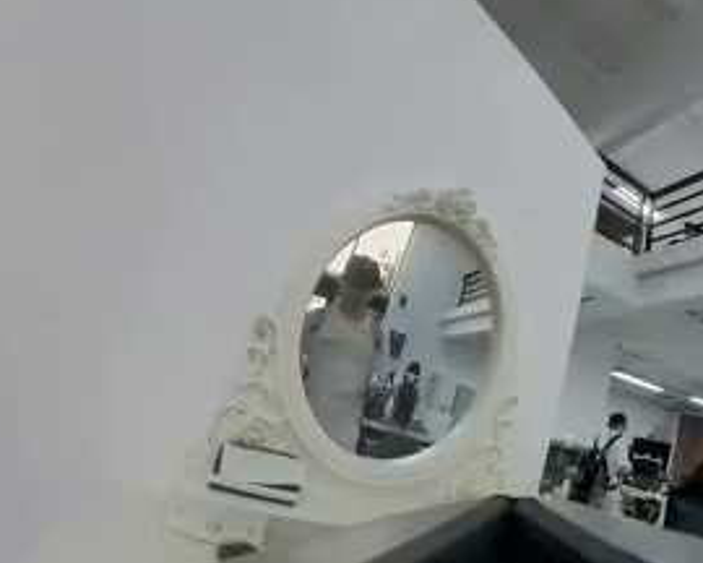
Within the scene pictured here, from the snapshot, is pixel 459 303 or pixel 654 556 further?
pixel 459 303

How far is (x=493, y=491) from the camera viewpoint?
82.6 centimetres

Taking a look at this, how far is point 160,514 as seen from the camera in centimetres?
64.2

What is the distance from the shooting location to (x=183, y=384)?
2.590 ft

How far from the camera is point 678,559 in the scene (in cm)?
4.8

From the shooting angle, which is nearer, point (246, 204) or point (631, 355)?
point (246, 204)

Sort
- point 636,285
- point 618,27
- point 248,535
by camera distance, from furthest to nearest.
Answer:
point 618,27, point 636,285, point 248,535

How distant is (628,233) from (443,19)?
3.158m

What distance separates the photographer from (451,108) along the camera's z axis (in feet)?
3.399

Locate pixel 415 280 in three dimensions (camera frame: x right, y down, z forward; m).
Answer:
(0.148, -0.004, 0.940)

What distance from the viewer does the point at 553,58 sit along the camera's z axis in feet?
14.011

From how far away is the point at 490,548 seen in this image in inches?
3.23

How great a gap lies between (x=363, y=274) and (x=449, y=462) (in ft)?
1.549

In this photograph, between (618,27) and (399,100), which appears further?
(618,27)

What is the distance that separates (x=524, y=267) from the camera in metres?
0.983

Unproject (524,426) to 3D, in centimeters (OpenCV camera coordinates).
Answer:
(43.0, 38.2, 90.9)

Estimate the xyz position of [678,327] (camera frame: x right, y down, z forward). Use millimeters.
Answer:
(3384, 457, 3154)

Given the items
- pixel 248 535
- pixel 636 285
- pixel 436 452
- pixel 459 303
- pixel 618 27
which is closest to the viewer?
pixel 248 535

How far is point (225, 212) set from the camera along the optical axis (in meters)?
0.869

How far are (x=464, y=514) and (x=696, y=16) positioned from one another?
5.282 meters

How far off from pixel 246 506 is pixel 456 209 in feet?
2.509

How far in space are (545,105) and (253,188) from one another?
93.3 cm

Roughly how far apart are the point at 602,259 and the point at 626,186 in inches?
38.41
